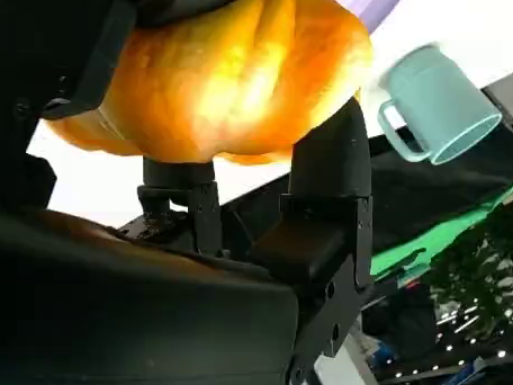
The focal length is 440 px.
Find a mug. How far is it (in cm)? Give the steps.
Location: (448, 114)
Opposite edges: (391, 70), (466, 150)
Span in pixels = √((466 - 391)² + (150 - 70)²) = 110 px
Actual span ≈ 10.8 cm
Depth = focal length × actual span / span in pixels = 440 × 10.8 / 110 = 43.2 cm
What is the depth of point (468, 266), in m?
3.800
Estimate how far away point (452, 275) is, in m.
3.877
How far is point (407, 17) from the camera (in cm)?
35.8
